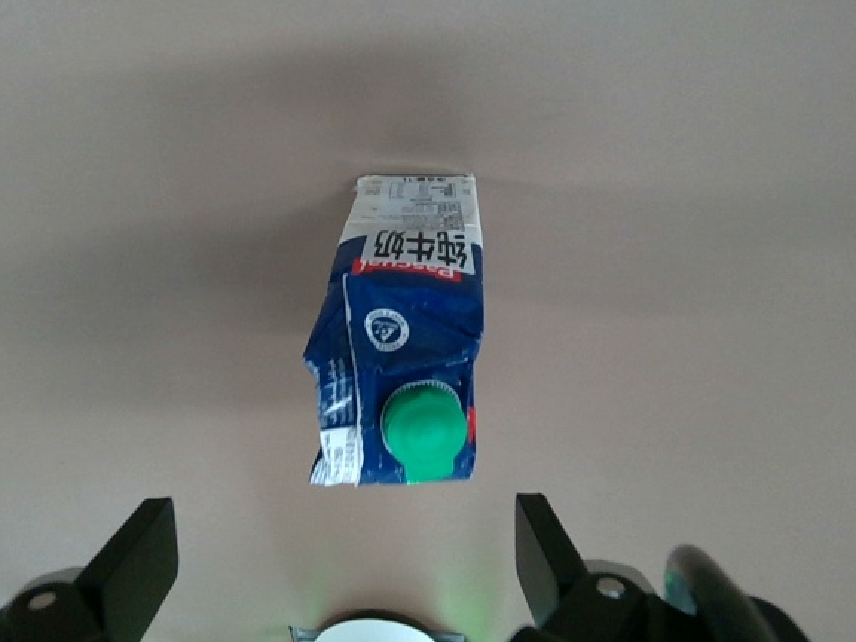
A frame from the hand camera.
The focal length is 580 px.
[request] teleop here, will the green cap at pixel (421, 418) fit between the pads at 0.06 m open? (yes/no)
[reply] Yes.
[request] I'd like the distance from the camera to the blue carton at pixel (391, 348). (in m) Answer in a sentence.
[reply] The blue carton at pixel (391, 348) appears at a camera distance of 0.215 m.
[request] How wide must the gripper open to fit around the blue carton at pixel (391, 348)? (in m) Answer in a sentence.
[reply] A grasp on the blue carton at pixel (391, 348) requires a jaw opening of about 0.064 m.
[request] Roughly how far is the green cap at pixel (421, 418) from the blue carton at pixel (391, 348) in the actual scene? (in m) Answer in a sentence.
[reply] The distance of the green cap at pixel (421, 418) from the blue carton at pixel (391, 348) is about 0.028 m.
